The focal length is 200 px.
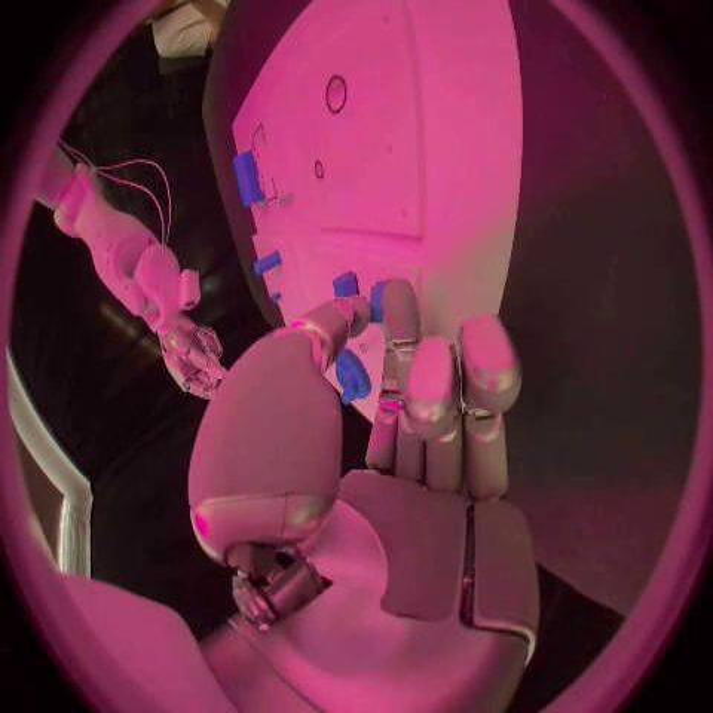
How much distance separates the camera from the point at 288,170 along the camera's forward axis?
0.542 ft

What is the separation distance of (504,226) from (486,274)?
26mm

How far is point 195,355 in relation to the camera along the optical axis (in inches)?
10.76

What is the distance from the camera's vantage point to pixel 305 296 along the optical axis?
0.880 feet

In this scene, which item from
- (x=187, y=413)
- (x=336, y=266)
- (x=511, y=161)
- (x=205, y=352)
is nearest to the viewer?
(x=511, y=161)

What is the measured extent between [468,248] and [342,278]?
0.332 ft

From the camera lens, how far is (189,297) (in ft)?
0.872

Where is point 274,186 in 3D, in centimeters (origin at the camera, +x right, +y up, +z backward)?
(-10.0, 15.7, -19.0)

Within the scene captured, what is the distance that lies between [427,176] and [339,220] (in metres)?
0.082

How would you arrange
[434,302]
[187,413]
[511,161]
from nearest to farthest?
1. [511,161]
2. [434,302]
3. [187,413]

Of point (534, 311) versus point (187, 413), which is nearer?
point (534, 311)

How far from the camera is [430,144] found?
0.286ft

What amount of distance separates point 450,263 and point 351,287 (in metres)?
0.084

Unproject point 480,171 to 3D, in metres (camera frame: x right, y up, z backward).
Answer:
(0.063, 0.078, -0.079)

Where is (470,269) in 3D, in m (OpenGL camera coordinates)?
(0.067, 0.043, -0.110)

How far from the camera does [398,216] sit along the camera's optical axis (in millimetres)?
121

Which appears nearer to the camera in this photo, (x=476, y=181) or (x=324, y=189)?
(x=476, y=181)

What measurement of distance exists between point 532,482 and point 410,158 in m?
0.244

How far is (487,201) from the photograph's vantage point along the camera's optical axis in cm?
8.5

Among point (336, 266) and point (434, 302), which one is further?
point (336, 266)

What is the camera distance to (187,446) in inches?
31.92

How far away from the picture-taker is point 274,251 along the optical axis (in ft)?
0.872

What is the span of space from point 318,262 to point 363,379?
0.122m
